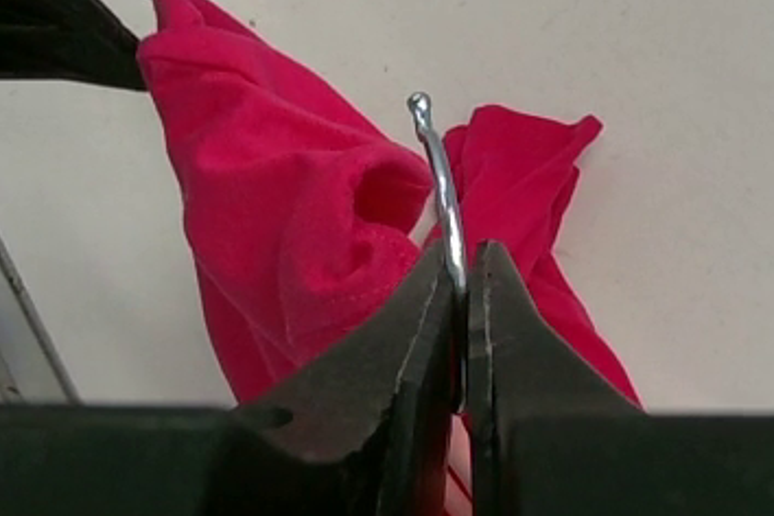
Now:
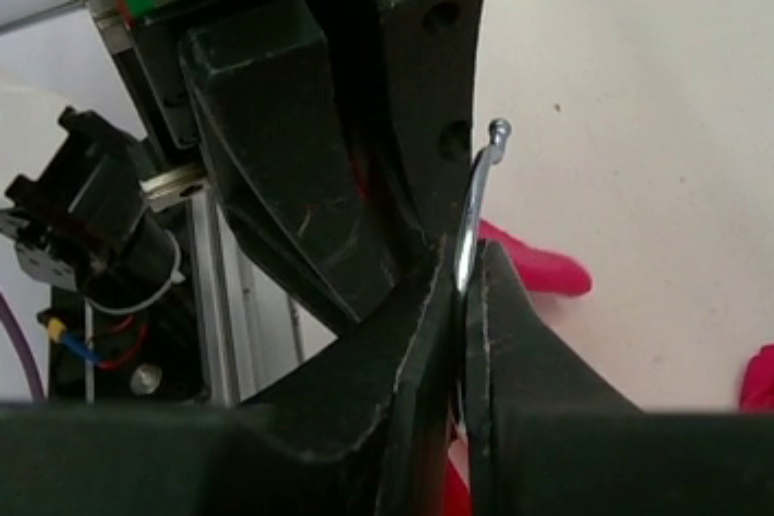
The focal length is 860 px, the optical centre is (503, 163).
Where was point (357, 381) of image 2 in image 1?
on the gripper
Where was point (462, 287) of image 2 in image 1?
on the gripper
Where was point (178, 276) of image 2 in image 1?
out of view
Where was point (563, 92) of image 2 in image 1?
[254, 8]
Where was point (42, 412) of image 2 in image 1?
on the gripper
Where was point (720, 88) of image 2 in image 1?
out of view
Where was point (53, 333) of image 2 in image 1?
out of view
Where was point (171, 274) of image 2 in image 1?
out of view
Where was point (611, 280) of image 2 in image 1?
hidden
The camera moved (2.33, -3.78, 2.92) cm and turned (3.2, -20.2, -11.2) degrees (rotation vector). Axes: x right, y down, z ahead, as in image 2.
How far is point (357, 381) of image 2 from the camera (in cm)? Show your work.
Same point in image 1: it moves with the camera, so can't triangulate
Depth by eye ≈ 8.4 cm
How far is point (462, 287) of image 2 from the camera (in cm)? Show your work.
Same point in image 1: it moves with the camera, so can't triangulate
Depth by eye ≈ 11.8 cm
